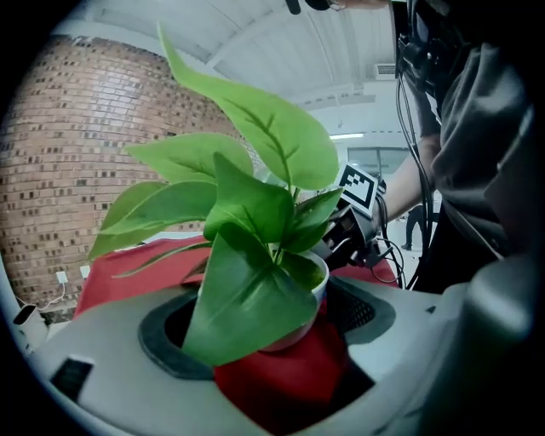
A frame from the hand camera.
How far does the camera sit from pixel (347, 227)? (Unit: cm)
17.1 cm
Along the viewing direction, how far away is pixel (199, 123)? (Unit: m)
1.295 m
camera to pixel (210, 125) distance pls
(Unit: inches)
56.3 in
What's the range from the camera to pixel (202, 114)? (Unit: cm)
129.3 cm
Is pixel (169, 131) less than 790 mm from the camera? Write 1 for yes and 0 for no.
0
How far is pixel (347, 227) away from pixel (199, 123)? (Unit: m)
1.921 m
